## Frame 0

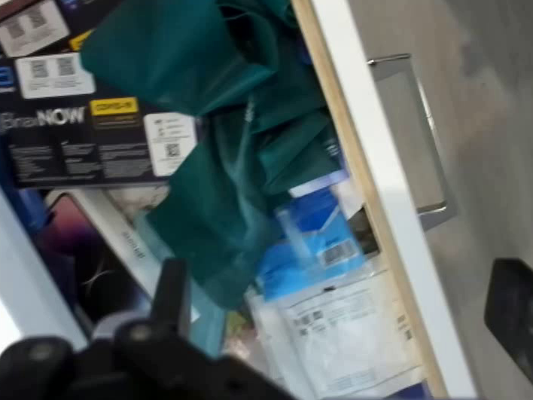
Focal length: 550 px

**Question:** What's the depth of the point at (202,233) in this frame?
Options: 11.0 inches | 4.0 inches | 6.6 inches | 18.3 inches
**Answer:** 18.3 inches

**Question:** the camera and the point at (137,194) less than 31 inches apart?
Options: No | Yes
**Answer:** Yes

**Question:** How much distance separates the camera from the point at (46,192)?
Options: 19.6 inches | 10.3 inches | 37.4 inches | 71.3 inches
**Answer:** 19.6 inches

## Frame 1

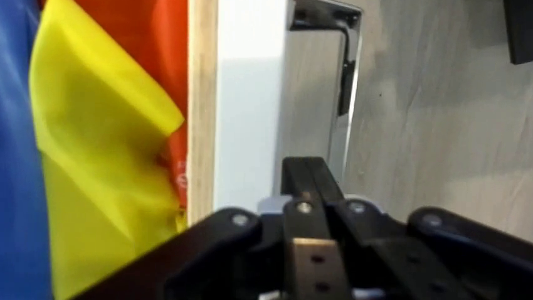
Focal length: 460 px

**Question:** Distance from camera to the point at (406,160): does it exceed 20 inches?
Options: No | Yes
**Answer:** Yes

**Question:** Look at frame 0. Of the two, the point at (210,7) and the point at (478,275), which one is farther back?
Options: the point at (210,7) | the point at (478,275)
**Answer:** the point at (478,275)

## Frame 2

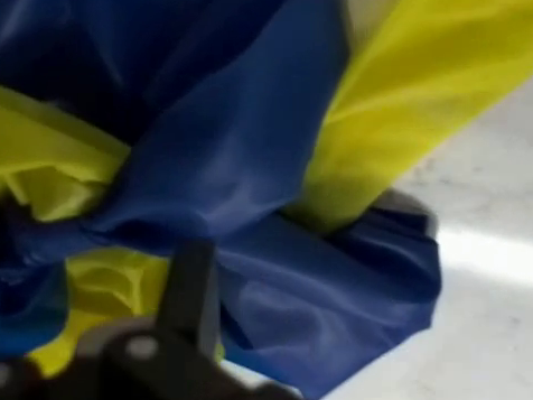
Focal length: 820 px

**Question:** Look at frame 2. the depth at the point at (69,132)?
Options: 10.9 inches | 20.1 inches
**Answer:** 10.9 inches

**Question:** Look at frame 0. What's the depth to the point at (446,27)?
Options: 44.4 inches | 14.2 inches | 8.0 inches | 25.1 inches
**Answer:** 44.4 inches

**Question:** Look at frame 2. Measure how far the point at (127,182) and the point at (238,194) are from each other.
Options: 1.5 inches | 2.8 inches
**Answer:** 1.5 inches

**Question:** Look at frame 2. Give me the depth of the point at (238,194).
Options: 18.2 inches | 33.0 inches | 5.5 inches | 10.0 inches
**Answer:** 10.0 inches

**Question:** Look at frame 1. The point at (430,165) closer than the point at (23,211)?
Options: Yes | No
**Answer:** No

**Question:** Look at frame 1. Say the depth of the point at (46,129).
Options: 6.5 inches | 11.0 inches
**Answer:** 6.5 inches

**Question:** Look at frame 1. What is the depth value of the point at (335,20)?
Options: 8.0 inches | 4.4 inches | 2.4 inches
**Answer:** 8.0 inches

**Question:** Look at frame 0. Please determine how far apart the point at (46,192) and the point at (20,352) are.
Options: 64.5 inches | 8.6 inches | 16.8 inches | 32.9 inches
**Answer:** 16.8 inches

